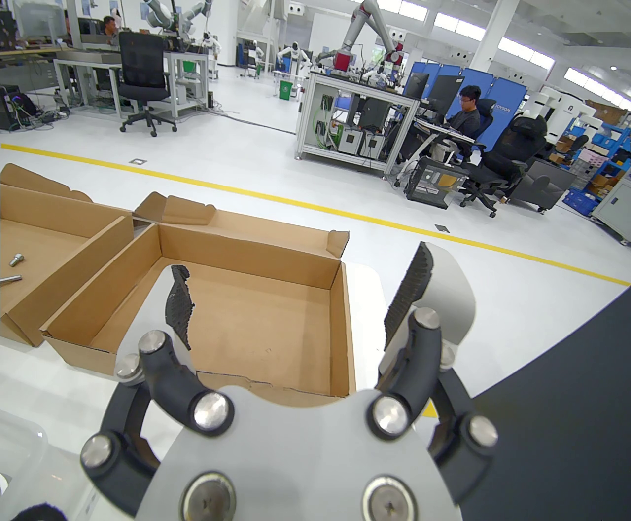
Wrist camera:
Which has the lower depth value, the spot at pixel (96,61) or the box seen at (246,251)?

It's the box seen at (246,251).

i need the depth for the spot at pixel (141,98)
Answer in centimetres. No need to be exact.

Close to 248 centimetres.

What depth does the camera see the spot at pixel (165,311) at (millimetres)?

I'd say 93 millimetres.

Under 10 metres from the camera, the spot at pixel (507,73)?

yes

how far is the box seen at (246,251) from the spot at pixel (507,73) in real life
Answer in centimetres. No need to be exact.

That's roughly 800 centimetres.

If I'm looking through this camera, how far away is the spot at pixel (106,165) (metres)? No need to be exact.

1.96 metres or so.

